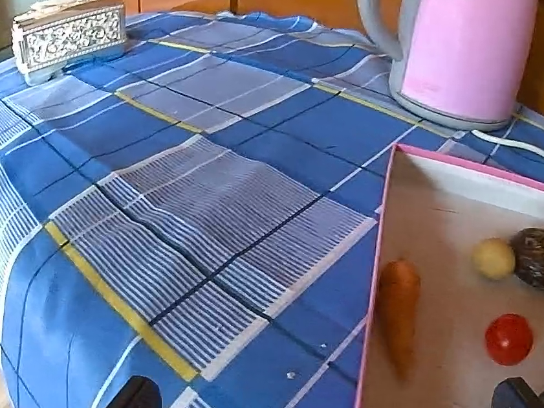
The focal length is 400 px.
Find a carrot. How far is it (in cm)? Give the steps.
Position in the image: (398, 279)
Opposite edges: (392, 364), (401, 258)
Apparent span = sqrt((401 - 392)^2 + (364 - 258)^2) = 106 px
Real span: about 5.2 cm
Distance = focal length * real span / apparent span = 400 * 5.2 / 106 = 19.6 cm
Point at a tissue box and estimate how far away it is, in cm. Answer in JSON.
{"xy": [50, 39], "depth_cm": 38.2}
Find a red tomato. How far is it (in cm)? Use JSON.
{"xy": [510, 337], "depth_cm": 17.6}
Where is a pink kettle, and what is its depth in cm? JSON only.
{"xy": [459, 48], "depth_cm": 32.4}
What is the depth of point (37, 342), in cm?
19.3
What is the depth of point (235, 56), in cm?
47.6
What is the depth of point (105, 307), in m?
0.188
